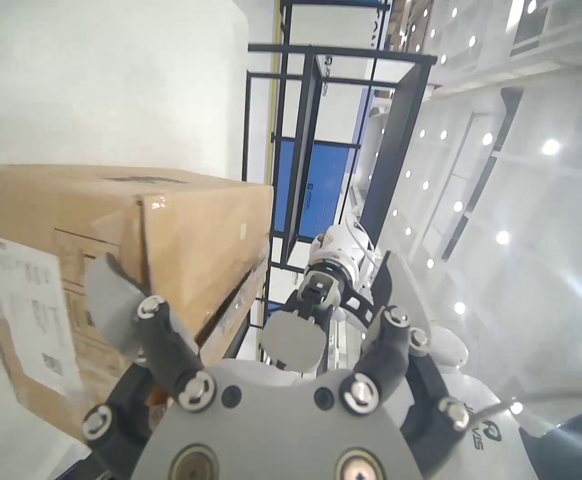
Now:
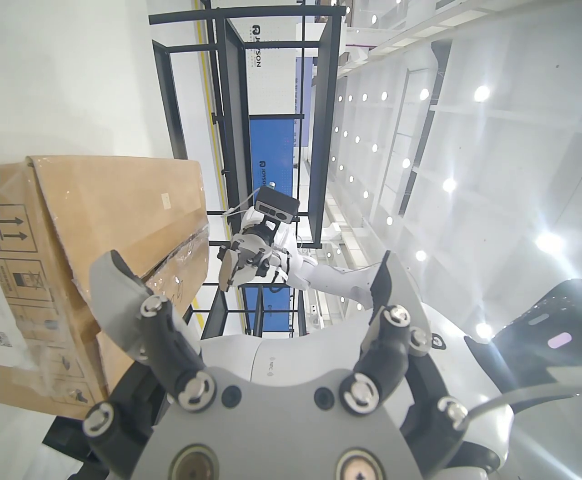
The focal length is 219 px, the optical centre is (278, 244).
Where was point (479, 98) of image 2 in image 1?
[547, 152]
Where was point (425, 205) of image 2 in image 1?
[473, 254]
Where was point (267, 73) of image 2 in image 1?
[332, 103]
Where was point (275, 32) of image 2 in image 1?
[344, 63]
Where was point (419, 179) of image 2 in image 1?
[470, 225]
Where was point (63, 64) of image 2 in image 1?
[175, 85]
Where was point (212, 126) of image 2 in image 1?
[270, 144]
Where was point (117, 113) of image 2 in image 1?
[208, 135]
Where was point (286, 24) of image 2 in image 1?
[356, 57]
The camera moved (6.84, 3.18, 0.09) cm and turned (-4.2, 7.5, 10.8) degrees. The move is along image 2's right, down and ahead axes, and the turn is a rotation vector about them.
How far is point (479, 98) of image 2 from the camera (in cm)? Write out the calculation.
Same point in image 1: (547, 152)
Lens distortion: too large to triangulate
Estimated depth ≈ 295.8 cm
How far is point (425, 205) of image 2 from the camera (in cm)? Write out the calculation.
Same point in image 1: (473, 254)
Lens distortion: too large to triangulate
Estimated depth ≈ 411.7 cm
